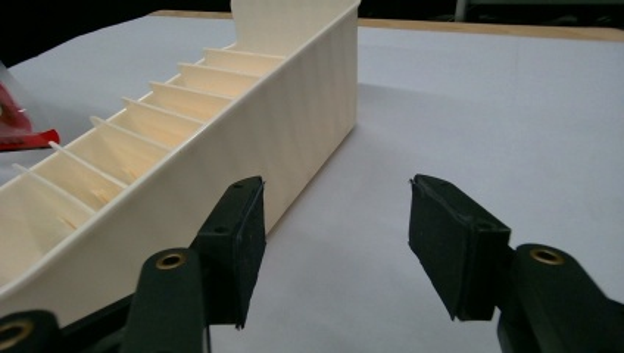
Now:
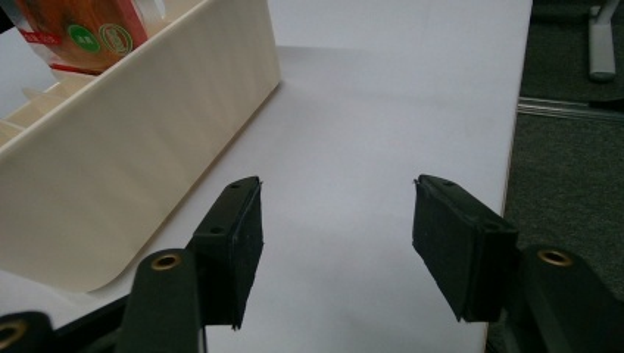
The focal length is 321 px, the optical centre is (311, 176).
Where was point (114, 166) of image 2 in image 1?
[193, 227]
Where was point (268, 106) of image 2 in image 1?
[341, 151]
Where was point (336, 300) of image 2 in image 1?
out of view
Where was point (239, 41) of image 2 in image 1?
[327, 84]
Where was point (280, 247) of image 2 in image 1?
[367, 335]
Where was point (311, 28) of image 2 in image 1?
[382, 65]
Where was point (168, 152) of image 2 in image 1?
hidden
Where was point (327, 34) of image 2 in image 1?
[401, 74]
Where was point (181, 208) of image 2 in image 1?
hidden
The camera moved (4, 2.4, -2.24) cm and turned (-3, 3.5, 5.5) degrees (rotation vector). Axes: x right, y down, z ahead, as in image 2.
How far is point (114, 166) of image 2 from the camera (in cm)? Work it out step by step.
Match in image 1: (193, 227)
Lens distortion: small
Corrected for the turn = (193, 227) rotated by (3, -3.5, -5.5) degrees = (176, 223)
Parallax in x = 176 − 114 = 62 px
Pixels from centre = 176 − 311 = -135 px
Depth = (focal length × move right − pixels from centre × move ahead) / parallax = (321 × 4 − (-135) × (-2.24)) / 62 = (1284 − 302.4) / 62 = 981.6 / 62 = 15.8 cm
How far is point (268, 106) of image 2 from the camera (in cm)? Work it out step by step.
Match in image 1: (341, 151)
Lens distortion: small
Corrected for the turn = (341, 151) rotated by (3, -3.5, -5.5) degrees = (318, 132)
Parallax in x = 318 − 268 = 50 px
Pixels from centre = 318 − 311 = 7 px
Depth = (focal length × move right − pixels from centre × move ahead) / parallax = (321 × 4 − 7 × (-2.24)) / 50 = (1284 − (-15.68)) / 50 = 1299.68 / 50 = 26.0 cm
